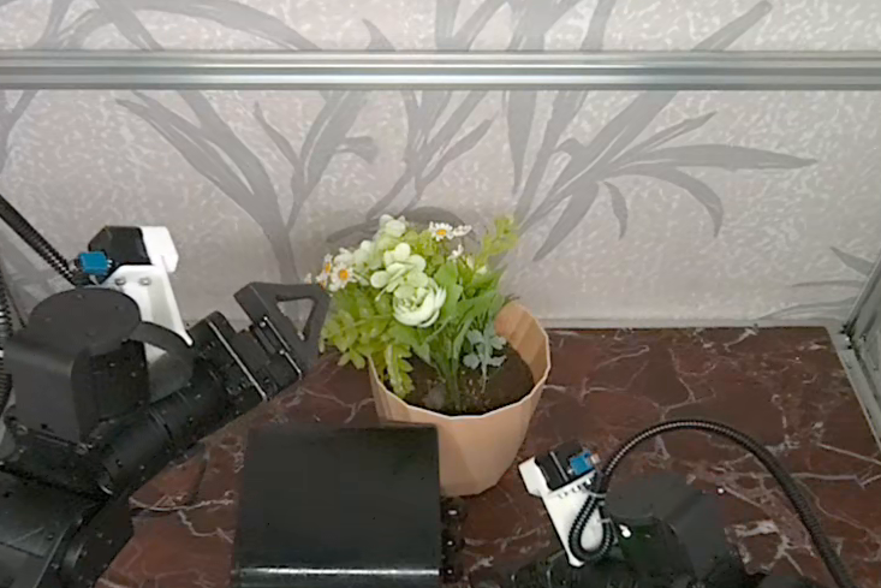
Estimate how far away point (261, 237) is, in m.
1.17
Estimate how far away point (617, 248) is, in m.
1.18
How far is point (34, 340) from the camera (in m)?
0.45
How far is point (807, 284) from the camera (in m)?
1.22
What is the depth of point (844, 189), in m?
1.11
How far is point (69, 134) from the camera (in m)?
1.04
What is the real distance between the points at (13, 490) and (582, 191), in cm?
83.7
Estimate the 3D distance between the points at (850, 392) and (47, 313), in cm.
104.6
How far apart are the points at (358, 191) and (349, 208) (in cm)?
2.9
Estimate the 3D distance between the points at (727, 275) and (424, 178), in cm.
45.1
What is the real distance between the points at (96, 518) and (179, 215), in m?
0.74
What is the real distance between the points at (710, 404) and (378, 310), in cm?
53.1
